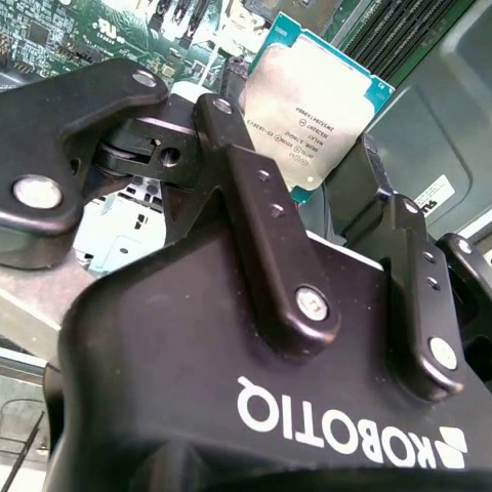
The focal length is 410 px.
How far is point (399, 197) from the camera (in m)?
0.114
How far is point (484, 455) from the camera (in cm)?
6.6
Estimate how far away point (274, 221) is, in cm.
7.1
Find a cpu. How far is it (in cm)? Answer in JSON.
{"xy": [318, 103], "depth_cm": 12.8}
